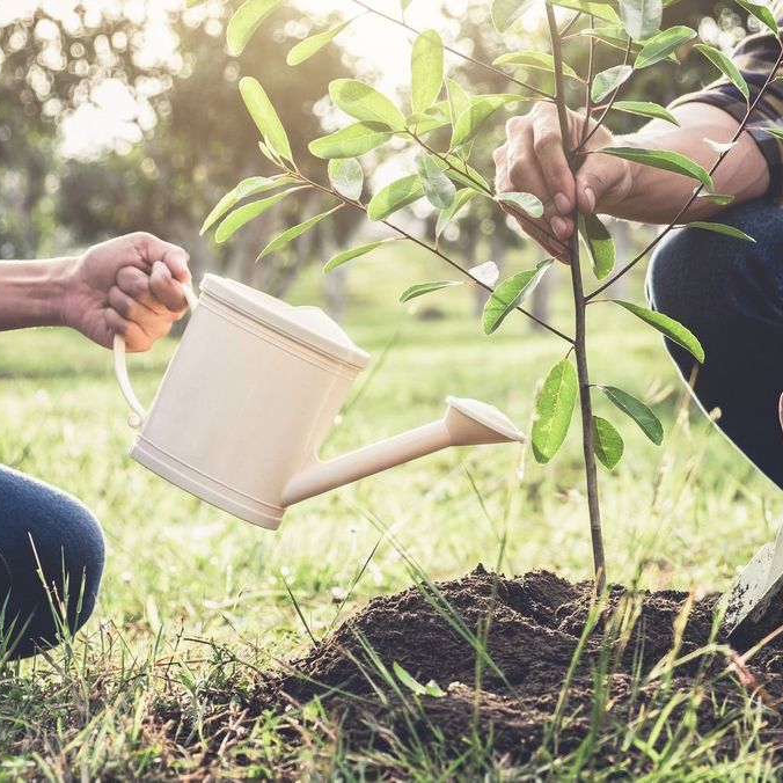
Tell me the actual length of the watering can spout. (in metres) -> 0.20m
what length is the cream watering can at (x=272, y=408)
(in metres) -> 0.35m
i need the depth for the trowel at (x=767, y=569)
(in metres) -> 1.27m
